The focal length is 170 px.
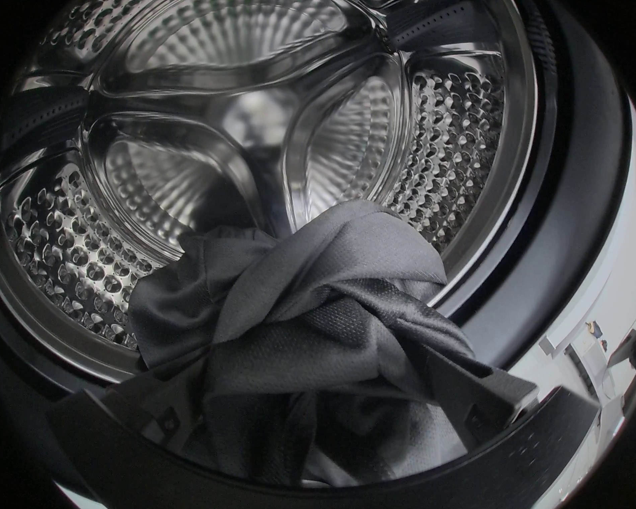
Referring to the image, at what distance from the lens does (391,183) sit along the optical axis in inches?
11.30

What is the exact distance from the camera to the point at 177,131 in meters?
0.137

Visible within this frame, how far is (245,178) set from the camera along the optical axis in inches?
7.81

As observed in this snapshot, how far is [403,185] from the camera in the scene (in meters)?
0.263

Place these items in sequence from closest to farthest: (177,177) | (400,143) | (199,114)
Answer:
(199,114)
(177,177)
(400,143)

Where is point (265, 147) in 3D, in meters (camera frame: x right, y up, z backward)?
(-0.064, 0.130, -0.186)

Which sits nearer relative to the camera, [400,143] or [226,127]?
[226,127]

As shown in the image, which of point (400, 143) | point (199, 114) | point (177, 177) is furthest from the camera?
point (400, 143)

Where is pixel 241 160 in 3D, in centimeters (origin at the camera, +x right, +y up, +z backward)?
(-9.2, 11.3, -18.3)

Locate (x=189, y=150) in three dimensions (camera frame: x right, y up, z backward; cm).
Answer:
(-15.4, 12.5, -15.9)

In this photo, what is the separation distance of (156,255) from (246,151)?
0.207m

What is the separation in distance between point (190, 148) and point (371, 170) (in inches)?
11.19

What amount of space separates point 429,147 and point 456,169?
5.5 cm

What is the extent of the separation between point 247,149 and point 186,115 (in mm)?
84

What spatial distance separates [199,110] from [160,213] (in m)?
0.158

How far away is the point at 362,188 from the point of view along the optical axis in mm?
305

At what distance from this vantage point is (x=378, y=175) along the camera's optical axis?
0.293m

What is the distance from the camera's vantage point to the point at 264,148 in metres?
0.187

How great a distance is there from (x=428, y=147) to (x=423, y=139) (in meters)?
0.017

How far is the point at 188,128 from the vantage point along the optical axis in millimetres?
140

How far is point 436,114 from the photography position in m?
0.173

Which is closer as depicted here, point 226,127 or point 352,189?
point 226,127

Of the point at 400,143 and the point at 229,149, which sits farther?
the point at 400,143
